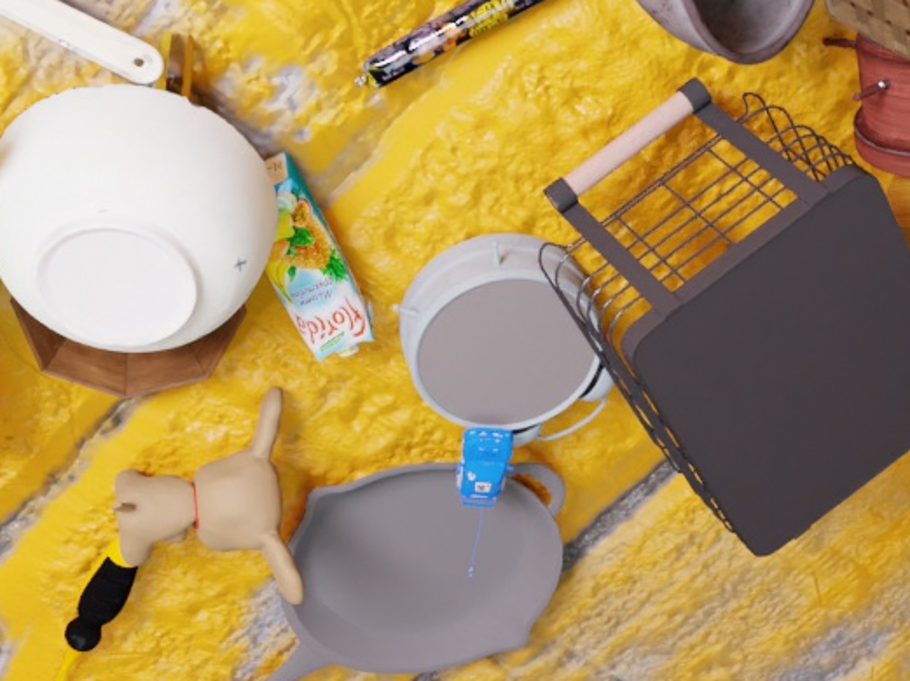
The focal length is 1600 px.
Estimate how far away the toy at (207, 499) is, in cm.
98.6
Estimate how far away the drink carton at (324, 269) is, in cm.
92.4
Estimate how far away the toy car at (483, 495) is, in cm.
100.3
